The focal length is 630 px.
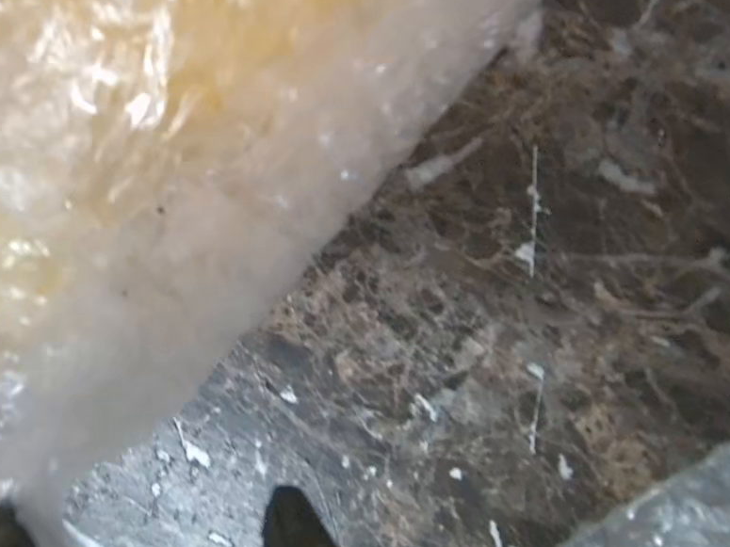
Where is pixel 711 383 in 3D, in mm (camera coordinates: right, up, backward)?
(89, -25, -223)

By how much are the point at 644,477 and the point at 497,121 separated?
0.335 feet

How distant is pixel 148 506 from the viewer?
0.20 meters

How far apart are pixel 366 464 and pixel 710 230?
113mm

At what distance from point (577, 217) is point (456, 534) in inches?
3.67

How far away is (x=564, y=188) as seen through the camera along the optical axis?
207mm

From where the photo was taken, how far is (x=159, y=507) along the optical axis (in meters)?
0.20

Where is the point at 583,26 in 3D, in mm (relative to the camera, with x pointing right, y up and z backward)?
(58, 66, -200)

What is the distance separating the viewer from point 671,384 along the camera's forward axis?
0.22 metres

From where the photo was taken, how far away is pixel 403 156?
7.73 inches

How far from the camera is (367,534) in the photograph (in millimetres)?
215

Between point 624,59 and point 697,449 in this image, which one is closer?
point 624,59

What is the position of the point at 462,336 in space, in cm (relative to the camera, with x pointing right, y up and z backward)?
(2.5, -1.6, -20.9)

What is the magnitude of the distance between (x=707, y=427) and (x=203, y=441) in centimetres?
14.0

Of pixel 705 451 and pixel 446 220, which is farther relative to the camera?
pixel 705 451

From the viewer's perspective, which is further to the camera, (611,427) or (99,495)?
(611,427)

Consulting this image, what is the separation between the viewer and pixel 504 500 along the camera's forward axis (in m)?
0.22

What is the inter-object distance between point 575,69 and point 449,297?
70 millimetres

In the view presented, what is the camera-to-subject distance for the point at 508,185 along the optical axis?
204 millimetres

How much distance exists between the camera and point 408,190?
19.9 cm

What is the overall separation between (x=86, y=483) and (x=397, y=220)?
124 millimetres
